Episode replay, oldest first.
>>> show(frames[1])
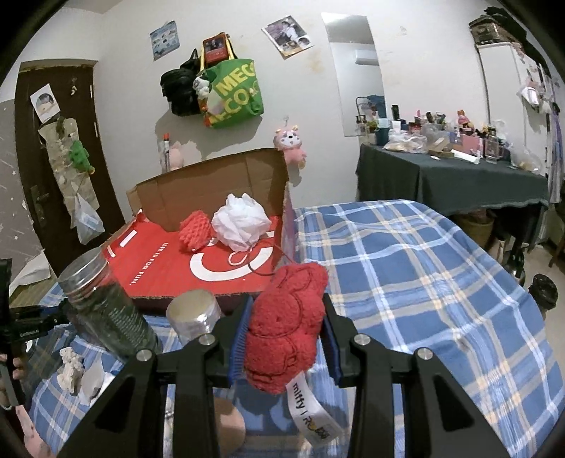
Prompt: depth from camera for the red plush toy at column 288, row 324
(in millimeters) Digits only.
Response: 89

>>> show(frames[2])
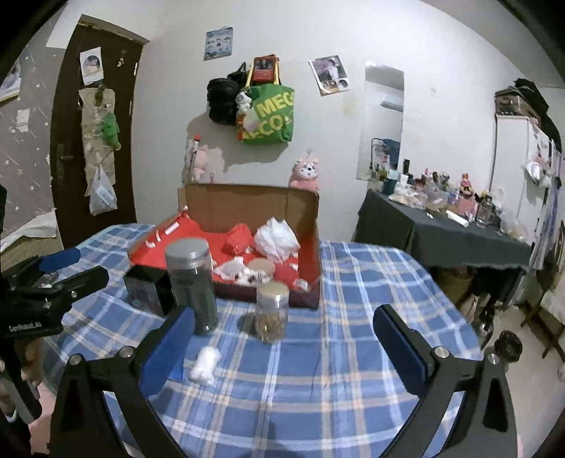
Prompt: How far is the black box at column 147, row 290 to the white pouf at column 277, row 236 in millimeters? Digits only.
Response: 277

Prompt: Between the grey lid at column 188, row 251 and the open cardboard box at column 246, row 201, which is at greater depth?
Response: open cardboard box

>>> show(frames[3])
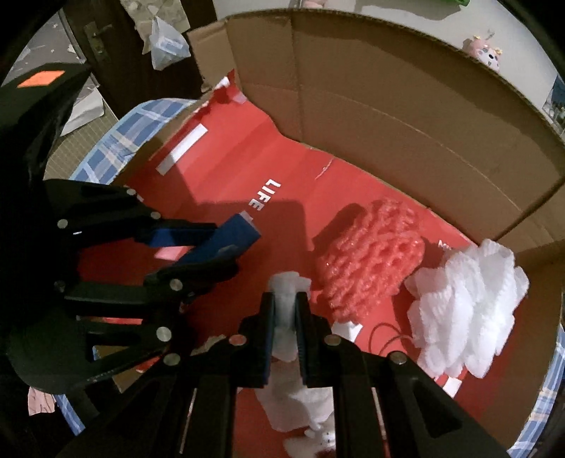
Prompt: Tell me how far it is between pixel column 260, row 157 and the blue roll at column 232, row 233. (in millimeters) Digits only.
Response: 95

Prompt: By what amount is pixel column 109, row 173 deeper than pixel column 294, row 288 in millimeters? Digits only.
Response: 116

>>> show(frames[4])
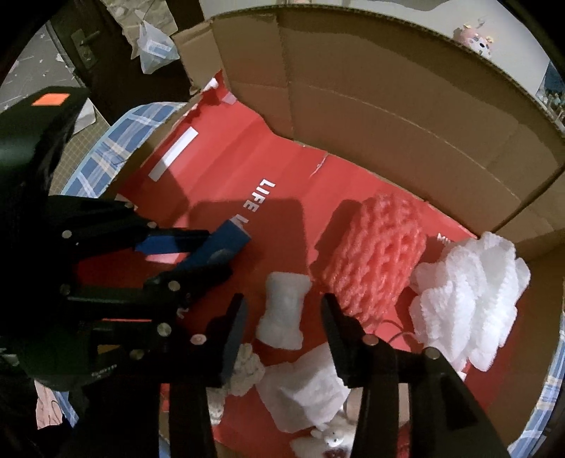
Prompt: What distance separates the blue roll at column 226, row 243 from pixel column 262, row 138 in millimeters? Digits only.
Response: 116

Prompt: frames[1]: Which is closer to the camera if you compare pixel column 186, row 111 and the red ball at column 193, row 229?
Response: red ball at column 193, row 229

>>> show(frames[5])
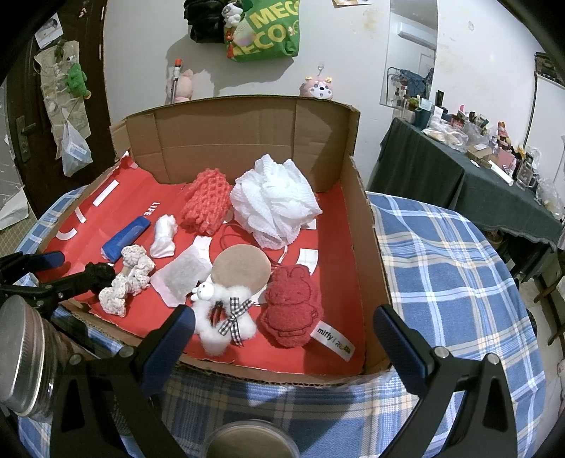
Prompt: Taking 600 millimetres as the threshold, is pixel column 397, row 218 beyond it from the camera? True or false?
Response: false

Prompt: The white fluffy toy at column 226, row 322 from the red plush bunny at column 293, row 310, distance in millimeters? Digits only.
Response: 51

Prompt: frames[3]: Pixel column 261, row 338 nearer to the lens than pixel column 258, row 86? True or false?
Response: true

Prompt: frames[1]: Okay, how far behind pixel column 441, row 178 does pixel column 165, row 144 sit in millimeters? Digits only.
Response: 486

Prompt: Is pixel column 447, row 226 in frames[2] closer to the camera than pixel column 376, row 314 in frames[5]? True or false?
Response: false

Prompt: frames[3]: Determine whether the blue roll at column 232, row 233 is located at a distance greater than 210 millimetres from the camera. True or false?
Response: false

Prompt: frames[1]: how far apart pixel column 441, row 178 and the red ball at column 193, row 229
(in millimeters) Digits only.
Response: 767

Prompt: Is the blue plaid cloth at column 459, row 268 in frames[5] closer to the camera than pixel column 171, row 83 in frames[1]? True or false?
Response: true

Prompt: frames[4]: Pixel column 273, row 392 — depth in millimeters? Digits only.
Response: 118

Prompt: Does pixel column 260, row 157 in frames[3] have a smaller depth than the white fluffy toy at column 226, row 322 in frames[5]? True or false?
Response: false

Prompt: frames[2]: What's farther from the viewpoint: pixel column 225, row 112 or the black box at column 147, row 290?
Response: pixel column 225, row 112

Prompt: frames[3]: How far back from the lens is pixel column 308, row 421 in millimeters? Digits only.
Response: 104

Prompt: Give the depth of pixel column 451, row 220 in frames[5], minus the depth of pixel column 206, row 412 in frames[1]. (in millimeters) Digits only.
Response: 236

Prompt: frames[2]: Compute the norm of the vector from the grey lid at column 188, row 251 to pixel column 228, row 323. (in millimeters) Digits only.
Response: 130

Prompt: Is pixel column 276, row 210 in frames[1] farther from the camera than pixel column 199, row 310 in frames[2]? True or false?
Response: true

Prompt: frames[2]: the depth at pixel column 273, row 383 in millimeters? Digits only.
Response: 212

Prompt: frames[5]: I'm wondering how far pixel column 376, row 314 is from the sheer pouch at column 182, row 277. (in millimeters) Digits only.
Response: 161

